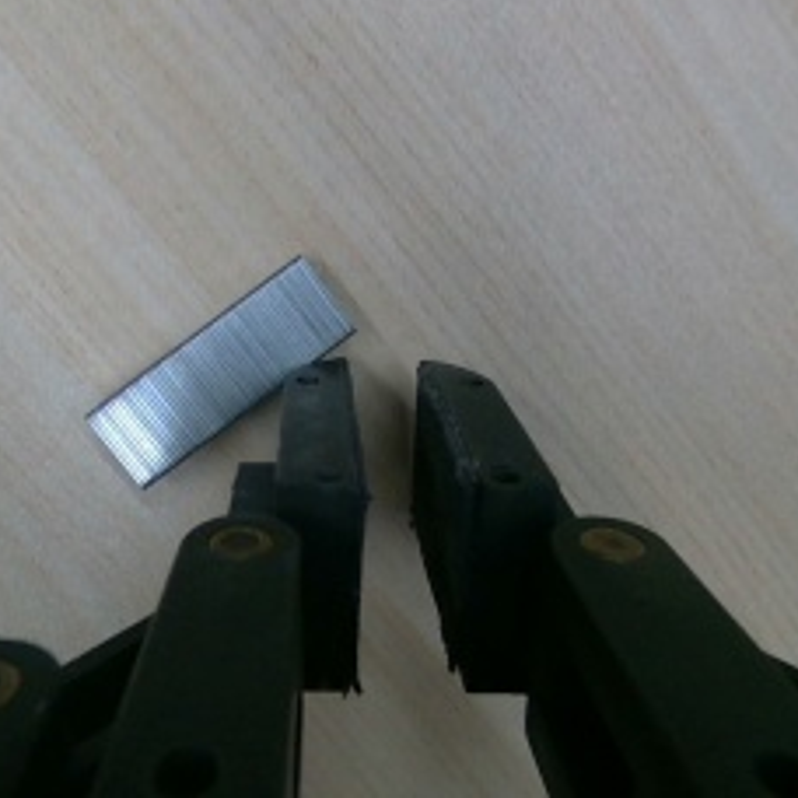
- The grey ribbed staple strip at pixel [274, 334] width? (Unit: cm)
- 1.2 cm
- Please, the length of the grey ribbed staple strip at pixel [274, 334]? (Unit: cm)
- 3.7 cm
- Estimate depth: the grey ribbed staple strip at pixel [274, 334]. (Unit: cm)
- 10.8 cm
